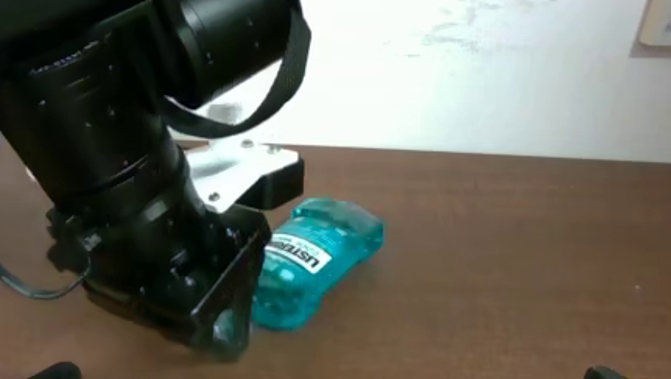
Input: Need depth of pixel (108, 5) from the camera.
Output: The depth is 174 mm.
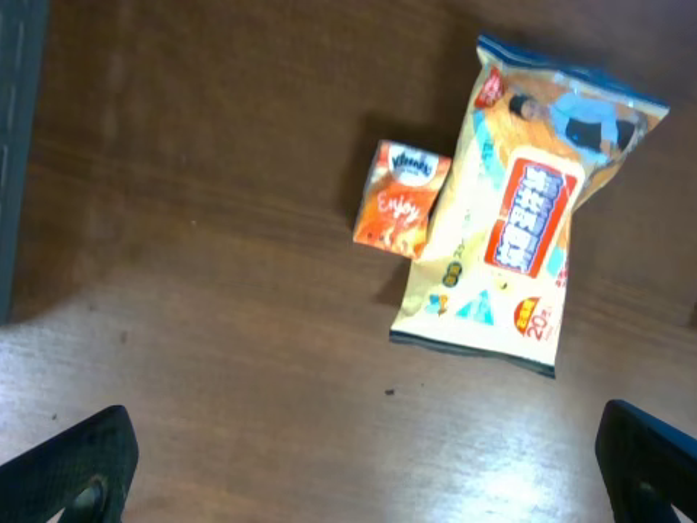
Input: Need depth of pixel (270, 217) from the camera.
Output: The depth is 358 mm.
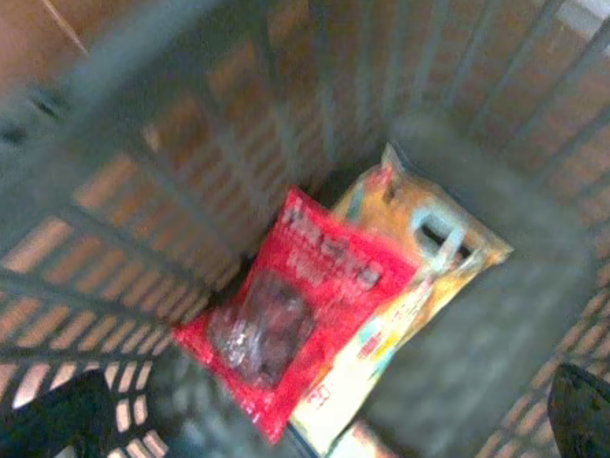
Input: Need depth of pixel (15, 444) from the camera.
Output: The depth is 70 mm.
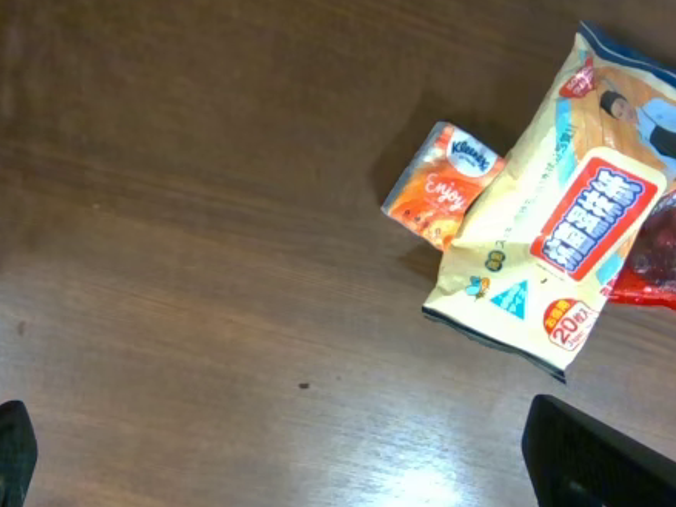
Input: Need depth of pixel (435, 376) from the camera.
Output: The depth is 411 mm.
